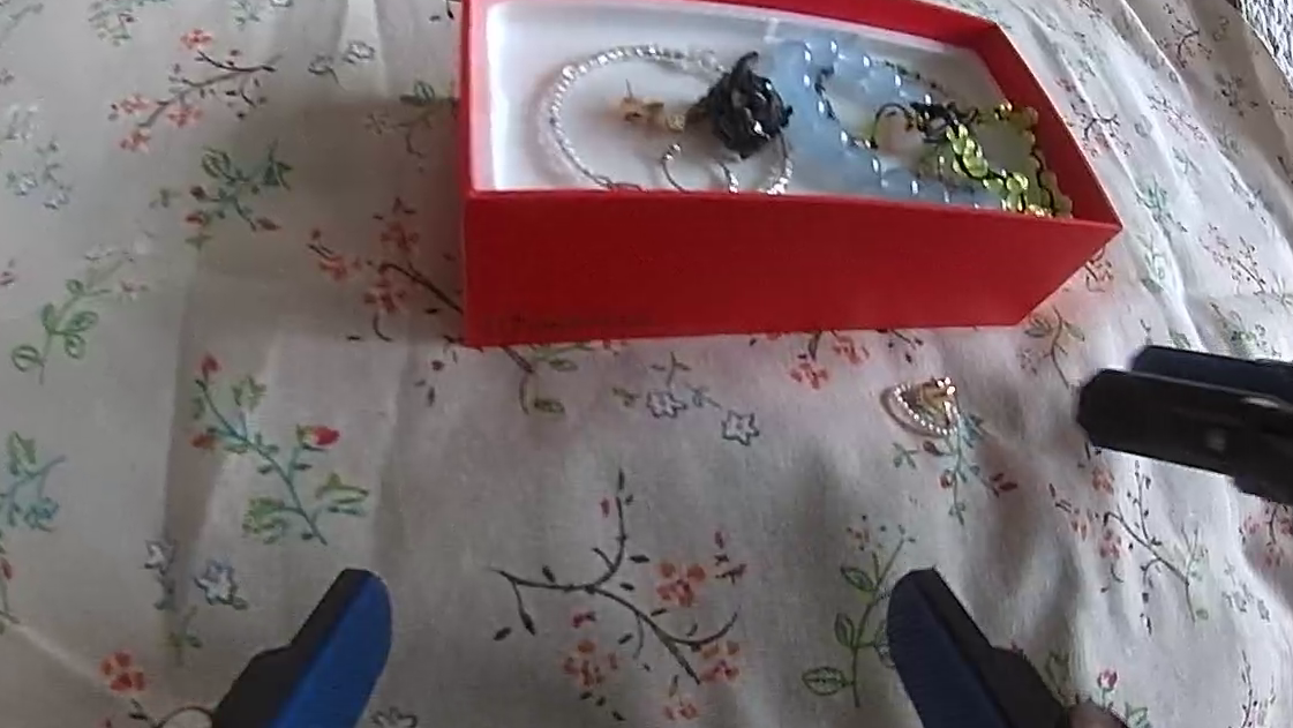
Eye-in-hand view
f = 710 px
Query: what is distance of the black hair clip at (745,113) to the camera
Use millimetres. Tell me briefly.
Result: I'd estimate 161 mm.
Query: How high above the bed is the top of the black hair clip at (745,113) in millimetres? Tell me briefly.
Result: Its top is 46 mm up.
